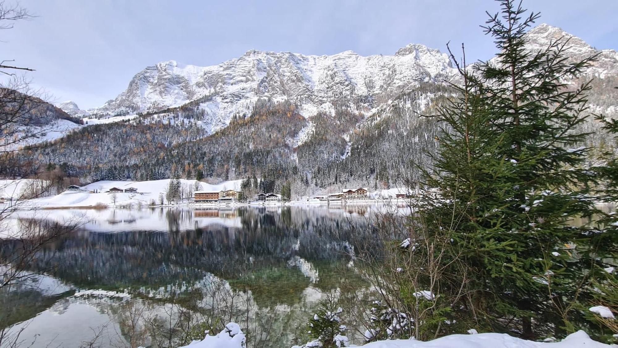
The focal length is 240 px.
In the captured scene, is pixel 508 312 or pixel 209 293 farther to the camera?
pixel 209 293

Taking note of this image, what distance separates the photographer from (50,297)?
1303 cm

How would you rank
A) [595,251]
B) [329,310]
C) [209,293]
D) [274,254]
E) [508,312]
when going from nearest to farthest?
[595,251] → [508,312] → [329,310] → [209,293] → [274,254]

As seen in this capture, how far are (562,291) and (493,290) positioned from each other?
988mm

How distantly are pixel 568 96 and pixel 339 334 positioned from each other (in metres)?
7.46

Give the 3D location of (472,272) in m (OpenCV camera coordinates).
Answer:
(3.43, 2.05, 5.07)

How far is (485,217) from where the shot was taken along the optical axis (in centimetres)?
484

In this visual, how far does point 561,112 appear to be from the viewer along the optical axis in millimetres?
5145

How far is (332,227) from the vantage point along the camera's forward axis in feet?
104

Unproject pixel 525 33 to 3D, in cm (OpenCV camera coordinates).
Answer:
(509, -329, 570)

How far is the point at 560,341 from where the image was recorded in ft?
11.5

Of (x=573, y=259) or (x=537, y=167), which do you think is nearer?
(x=573, y=259)

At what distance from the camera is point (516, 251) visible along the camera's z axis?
4.71 m

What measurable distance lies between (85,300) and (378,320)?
15.2 m

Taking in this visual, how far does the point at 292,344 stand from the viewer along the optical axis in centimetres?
841

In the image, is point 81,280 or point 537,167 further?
point 81,280

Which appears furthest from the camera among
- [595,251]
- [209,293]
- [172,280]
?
[172,280]

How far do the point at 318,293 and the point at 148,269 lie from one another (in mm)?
13195

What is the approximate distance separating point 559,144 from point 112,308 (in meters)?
17.9

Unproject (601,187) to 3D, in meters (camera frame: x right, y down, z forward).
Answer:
(6.09, 0.29, 5.04)

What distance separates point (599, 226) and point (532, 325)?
2.59 m

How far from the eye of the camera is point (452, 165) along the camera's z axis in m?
5.53

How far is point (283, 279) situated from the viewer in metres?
14.4
